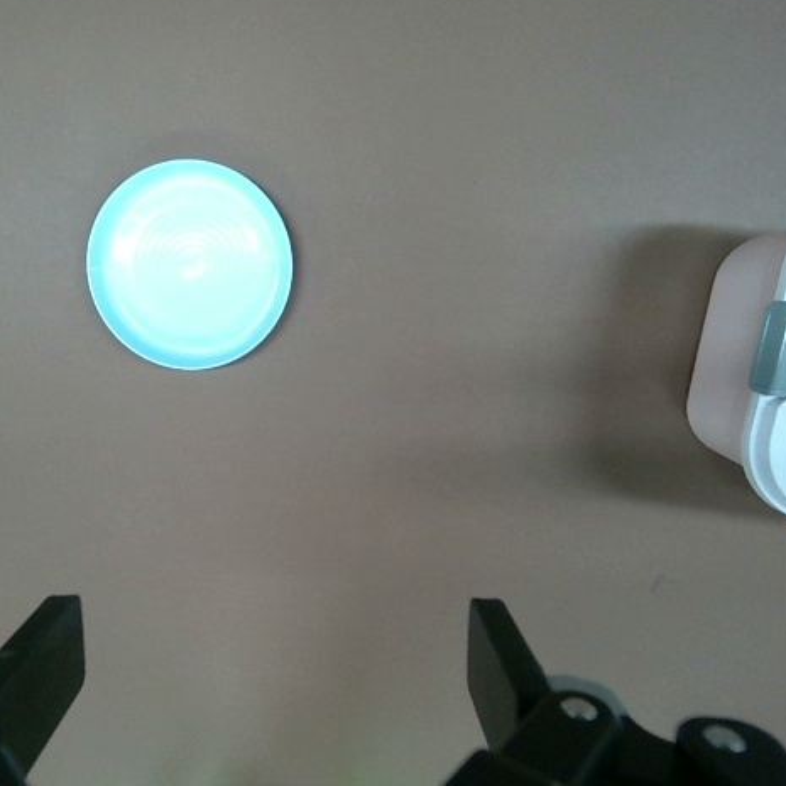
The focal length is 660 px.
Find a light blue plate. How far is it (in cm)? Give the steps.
Location: (188, 254)
Opposite edges: (189, 159), (189, 369)
Size in pixels = 369 − 159 = 210 px
Real size ≈ 18.5 cm
Depth = focal length × real size ÷ size in pixels = 660 × 18.5 ÷ 210 = 58.1 cm
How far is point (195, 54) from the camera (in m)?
0.57
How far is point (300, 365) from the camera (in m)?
0.61
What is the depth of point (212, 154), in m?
0.59
